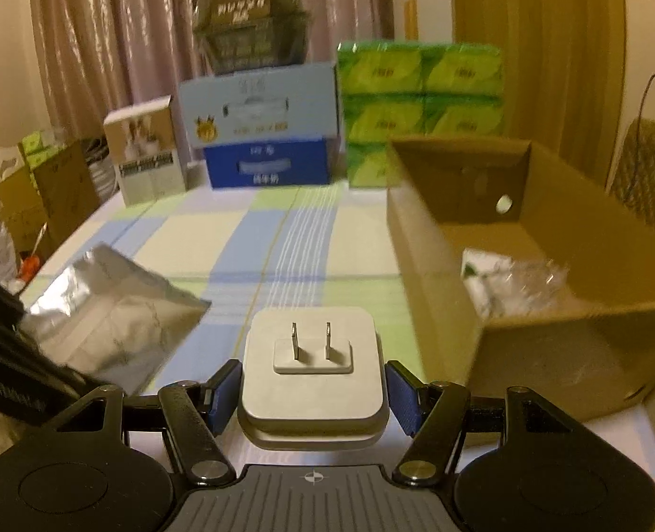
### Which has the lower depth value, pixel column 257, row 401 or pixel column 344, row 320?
Pixel column 257, row 401

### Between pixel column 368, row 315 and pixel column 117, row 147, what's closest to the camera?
Pixel column 368, row 315

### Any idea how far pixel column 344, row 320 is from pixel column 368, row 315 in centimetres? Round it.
1 centimeter

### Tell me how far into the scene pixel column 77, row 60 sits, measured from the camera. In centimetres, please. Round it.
125 centimeters

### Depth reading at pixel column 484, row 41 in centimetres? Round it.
60 centimeters

